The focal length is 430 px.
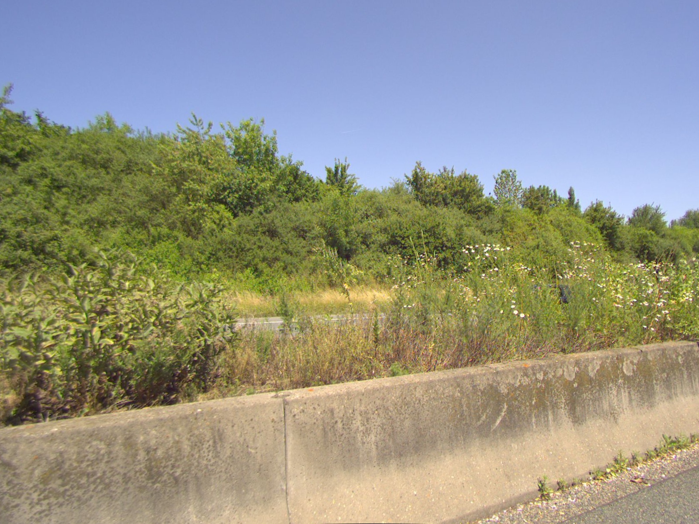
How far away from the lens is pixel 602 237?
44010 mm

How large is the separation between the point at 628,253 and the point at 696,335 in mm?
50812

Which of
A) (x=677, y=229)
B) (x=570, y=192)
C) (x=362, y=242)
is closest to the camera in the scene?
(x=362, y=242)

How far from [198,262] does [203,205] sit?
12.9 feet

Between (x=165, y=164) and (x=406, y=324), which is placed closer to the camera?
(x=406, y=324)

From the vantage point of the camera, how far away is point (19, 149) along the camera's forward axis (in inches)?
967

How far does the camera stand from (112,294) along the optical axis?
248 centimetres

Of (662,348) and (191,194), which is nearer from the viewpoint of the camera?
(662,348)

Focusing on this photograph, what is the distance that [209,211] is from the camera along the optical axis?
85.3ft

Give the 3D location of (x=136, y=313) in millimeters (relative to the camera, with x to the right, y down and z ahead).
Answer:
(-1083, 252, 2264)

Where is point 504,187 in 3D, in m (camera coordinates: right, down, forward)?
(20.50, -9.44, 55.64)

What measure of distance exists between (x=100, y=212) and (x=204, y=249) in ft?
17.7

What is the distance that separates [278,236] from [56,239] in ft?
35.5

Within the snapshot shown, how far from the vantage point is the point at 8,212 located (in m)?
20.4

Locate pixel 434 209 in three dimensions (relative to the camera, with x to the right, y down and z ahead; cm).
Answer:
(669, -393, 3318)

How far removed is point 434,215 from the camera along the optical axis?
3270cm

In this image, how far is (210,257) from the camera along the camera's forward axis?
78.9 ft

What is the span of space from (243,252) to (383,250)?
32.4 feet

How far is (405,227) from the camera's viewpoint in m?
29.9

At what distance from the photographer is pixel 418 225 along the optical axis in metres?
29.7

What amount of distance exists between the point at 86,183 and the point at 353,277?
603 inches

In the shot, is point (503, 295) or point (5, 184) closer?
point (503, 295)

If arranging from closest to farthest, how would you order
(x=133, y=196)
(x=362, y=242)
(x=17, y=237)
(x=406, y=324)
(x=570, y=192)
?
1. (x=406, y=324)
2. (x=17, y=237)
3. (x=133, y=196)
4. (x=362, y=242)
5. (x=570, y=192)
